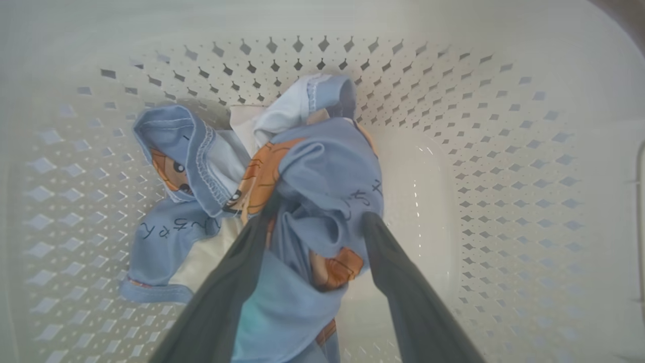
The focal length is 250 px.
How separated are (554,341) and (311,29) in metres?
0.207

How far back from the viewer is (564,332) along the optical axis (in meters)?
0.124

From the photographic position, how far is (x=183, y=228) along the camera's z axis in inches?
5.80

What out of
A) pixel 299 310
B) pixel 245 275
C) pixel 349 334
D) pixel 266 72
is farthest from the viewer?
pixel 349 334

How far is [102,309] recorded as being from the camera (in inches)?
4.90

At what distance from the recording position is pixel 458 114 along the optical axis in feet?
0.541

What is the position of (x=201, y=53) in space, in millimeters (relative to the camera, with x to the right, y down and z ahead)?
(-54, -55, 108)

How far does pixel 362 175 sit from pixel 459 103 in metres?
0.104

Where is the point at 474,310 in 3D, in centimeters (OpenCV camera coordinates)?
(11.7, 10.3, 18.2)

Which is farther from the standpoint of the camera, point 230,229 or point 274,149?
point 230,229

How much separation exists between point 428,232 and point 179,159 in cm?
19.2

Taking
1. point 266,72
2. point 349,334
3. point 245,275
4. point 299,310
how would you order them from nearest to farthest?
1. point 245,275
2. point 299,310
3. point 266,72
4. point 349,334

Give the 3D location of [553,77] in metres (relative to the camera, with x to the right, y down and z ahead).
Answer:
(0.111, -0.048, 0.111)

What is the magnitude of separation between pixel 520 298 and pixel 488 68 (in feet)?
0.473

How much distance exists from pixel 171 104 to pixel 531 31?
0.181m

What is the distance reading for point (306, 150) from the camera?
9.1cm

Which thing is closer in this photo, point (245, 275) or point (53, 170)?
point (245, 275)

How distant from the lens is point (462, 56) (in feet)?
0.388

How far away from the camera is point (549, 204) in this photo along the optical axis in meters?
0.134

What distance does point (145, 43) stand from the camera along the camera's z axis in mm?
96

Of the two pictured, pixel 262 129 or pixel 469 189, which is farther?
pixel 469 189

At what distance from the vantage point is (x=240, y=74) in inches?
4.93

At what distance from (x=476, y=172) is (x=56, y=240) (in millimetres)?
252
